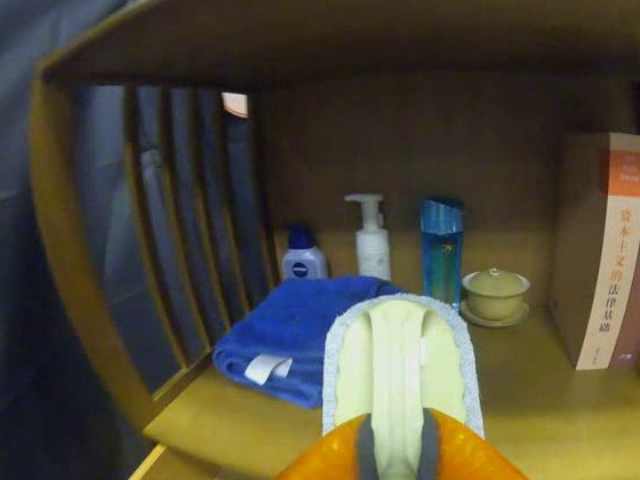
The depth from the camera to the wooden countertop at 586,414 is 0.24 meters.
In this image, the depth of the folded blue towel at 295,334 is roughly 0.37 meters.
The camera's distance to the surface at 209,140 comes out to 0.46 meters.
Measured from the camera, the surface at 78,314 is 0.27 meters away.
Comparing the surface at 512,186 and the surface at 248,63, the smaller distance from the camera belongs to the surface at 248,63.
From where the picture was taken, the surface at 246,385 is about 0.38 meters away.
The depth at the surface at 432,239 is 0.45 meters.
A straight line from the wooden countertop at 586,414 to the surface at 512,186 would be 0.34 meters long.
